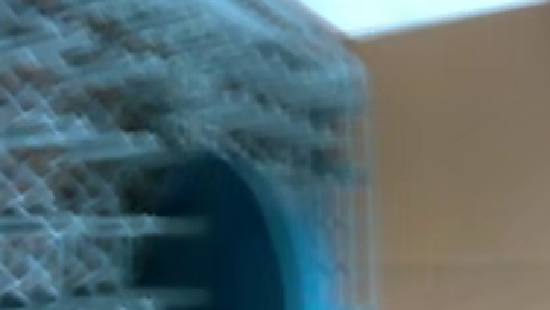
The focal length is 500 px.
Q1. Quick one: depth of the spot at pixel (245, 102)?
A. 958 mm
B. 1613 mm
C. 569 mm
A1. C. 569 mm

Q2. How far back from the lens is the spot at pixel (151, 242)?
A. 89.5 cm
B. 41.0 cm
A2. B. 41.0 cm

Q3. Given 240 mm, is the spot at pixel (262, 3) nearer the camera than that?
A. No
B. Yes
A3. A. No

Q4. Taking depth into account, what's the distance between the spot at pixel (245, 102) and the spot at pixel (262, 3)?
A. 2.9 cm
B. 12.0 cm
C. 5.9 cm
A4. B. 12.0 cm

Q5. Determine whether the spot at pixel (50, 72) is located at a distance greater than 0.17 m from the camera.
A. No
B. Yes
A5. B. Yes

